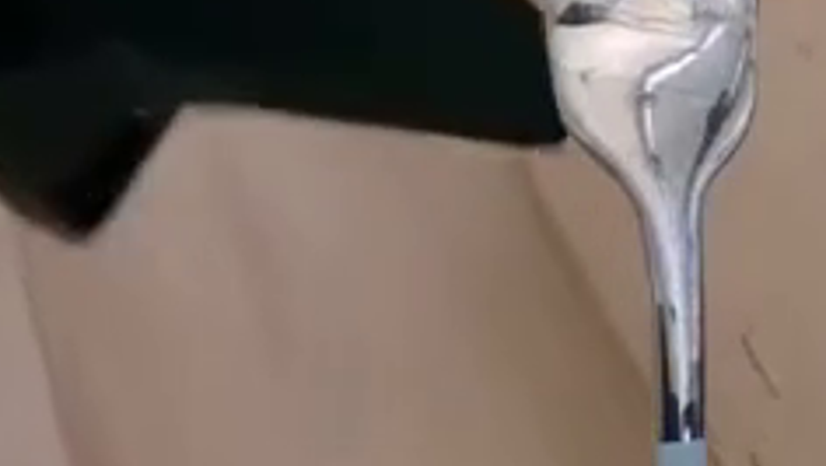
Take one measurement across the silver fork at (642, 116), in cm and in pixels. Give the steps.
Actual span ≈ 1.8 cm
Opposite edges: (560, 110), (748, 125)
Span in pixels = √((748 - 560)² + (125 - 110)²) = 189 px
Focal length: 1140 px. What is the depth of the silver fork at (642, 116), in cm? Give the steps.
Depth = focal length · actual span / span in pixels = 1140 · 1.8 / 189 = 10.9 cm
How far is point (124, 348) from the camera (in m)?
0.290
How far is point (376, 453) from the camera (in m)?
0.251
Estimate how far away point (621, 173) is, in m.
0.104
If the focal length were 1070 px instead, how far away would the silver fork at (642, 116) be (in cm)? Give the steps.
Depth = focal length · actual span / span in pixels = 1070 · 1.8 / 189 = 10.2 cm
